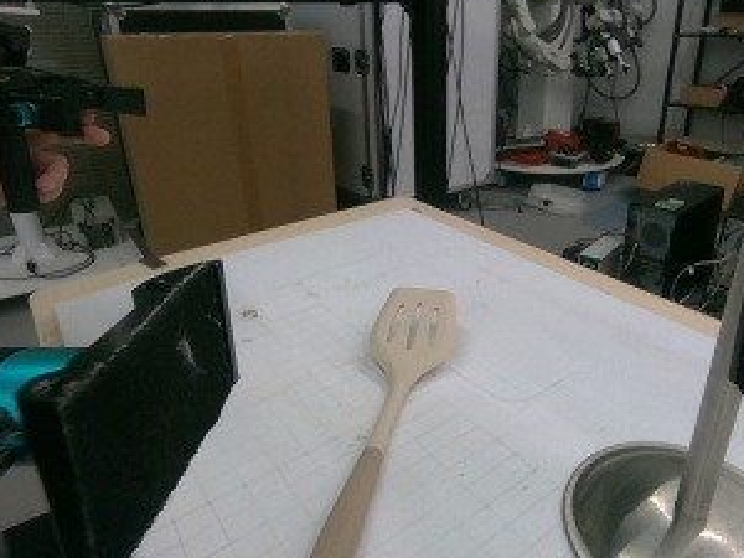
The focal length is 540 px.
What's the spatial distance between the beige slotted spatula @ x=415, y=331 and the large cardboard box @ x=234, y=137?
Estimated: 170.1 cm.
